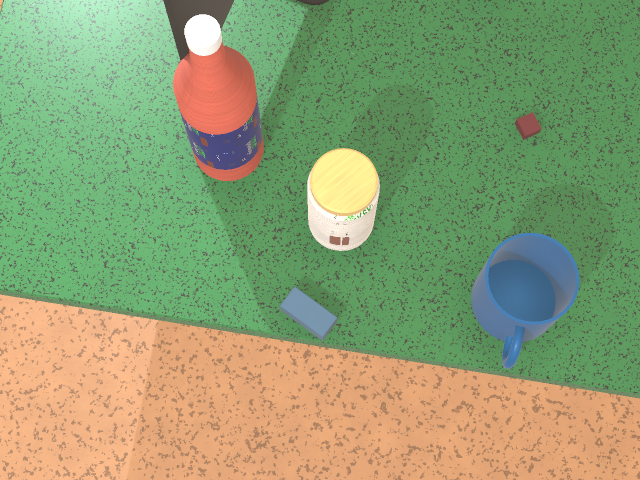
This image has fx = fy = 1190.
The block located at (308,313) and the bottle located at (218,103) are 0.25 meters apart.
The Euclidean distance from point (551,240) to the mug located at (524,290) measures 0.11 meters.
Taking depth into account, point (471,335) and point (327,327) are 0.15 meters apart.
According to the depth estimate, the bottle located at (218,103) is 1.07 meters from the camera.
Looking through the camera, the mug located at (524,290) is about 1.24 meters away.
